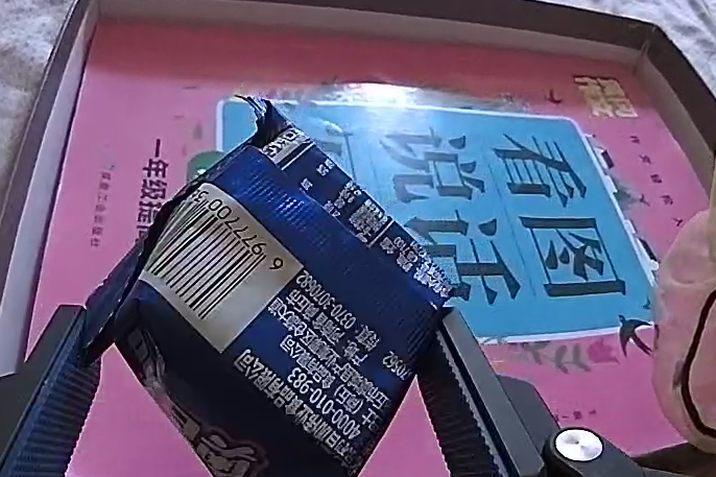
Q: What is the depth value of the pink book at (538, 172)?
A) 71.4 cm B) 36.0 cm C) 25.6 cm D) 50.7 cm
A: C)
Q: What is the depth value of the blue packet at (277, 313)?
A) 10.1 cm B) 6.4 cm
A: A)
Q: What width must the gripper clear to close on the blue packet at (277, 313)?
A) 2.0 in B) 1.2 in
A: A)
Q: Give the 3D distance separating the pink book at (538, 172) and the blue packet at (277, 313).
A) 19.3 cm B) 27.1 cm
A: A)
